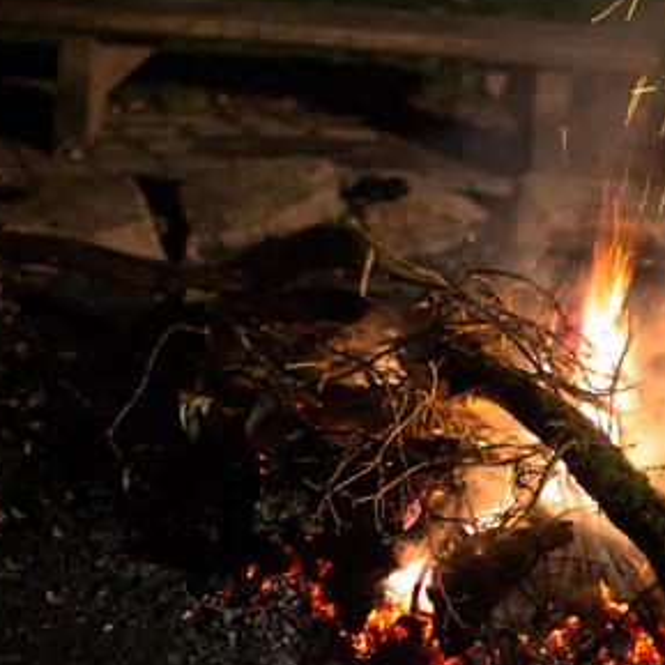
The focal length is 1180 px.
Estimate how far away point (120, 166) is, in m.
6.516
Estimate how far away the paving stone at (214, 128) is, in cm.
715.6
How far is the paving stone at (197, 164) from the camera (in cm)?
662.9
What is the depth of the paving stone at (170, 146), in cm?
682.4
